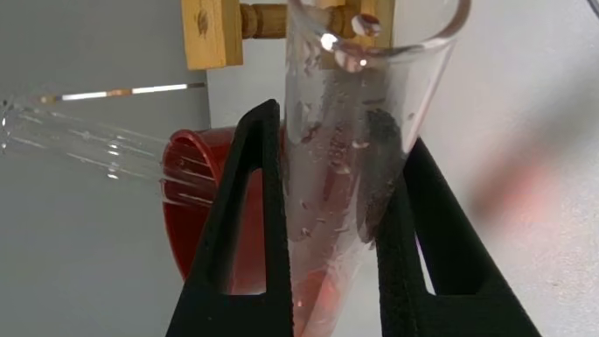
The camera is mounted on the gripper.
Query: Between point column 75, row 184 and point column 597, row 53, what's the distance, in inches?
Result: Estimated: 13.6 in.
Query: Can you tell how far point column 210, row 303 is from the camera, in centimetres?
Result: Looks like 8.2 cm.
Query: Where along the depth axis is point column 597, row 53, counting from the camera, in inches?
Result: It's roughly 7.1 in from the lens.
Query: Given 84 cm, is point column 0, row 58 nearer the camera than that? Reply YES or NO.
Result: YES
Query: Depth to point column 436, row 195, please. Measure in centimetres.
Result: That's 10.2 cm.
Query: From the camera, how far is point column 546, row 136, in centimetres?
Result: Roughly 20.0 cm.
